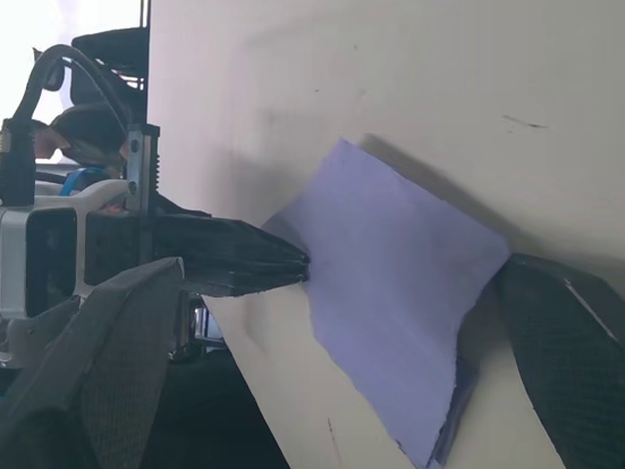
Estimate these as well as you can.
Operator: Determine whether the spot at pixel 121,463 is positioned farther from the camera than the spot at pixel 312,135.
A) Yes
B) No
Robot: B
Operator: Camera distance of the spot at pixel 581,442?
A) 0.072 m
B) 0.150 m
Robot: A
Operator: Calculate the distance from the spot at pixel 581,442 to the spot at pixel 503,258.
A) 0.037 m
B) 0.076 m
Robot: A
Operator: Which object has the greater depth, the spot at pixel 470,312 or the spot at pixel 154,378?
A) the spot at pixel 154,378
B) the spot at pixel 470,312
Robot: B
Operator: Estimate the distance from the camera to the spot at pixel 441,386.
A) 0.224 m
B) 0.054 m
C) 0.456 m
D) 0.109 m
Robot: D
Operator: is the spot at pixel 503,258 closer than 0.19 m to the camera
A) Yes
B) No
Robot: A
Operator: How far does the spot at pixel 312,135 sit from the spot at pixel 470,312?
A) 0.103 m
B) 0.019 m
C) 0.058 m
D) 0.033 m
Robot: A
